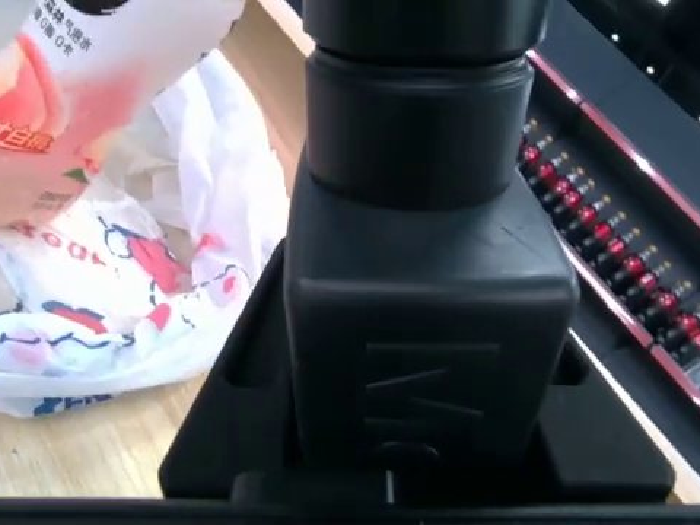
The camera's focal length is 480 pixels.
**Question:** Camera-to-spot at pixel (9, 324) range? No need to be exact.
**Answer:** 16 centimeters.

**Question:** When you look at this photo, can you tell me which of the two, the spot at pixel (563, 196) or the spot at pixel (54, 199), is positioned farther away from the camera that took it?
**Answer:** The spot at pixel (563, 196).

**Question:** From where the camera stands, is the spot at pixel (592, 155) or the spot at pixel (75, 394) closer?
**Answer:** The spot at pixel (75, 394).

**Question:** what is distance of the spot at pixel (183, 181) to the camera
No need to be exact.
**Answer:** 33 centimeters.

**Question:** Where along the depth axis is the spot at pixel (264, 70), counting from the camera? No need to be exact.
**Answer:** 54 centimeters.

